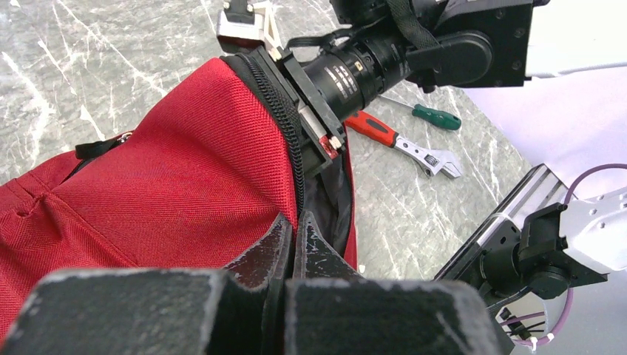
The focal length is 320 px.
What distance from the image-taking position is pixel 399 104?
559 mm

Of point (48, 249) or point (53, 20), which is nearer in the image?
point (48, 249)

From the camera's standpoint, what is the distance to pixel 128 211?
0.182m

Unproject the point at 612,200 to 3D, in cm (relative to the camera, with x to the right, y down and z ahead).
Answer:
(28.6, 2.0, 30.1)

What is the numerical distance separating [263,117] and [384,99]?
0.456m

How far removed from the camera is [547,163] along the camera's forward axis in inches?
24.20

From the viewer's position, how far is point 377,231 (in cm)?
43.6

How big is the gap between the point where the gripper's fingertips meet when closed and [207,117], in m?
0.064

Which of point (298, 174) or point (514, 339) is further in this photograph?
point (514, 339)

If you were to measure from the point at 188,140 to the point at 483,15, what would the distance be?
7.48 inches

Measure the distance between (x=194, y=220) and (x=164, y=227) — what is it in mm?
22

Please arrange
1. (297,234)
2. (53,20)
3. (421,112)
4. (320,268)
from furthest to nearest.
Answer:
(421,112) > (53,20) > (297,234) > (320,268)

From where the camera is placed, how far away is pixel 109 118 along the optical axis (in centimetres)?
38.6

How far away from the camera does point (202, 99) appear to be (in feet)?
0.492

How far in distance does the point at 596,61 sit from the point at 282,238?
22.4 centimetres

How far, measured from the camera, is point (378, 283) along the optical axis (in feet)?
0.110

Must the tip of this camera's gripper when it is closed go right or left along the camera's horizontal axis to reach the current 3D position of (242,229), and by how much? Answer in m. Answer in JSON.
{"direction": "left", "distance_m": 0.028}

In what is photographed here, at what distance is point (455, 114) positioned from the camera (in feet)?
1.964

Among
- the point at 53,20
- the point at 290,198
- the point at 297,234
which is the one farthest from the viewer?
the point at 53,20

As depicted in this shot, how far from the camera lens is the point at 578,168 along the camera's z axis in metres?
0.580

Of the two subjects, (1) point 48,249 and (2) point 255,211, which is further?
(1) point 48,249

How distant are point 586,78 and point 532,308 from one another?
0.370 m

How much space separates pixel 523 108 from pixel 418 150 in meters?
0.254

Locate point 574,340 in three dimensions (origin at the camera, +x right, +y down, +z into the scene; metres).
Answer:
(0.381, 0.235, 0.461)

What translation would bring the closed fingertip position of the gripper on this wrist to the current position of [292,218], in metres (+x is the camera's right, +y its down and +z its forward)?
(-0.002, -0.002, -0.023)

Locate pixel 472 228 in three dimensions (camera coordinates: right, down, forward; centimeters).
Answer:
(24.7, 7.5, 49.2)

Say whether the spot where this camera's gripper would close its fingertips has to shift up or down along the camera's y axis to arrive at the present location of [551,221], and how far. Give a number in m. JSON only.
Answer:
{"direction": "down", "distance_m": 0.030}
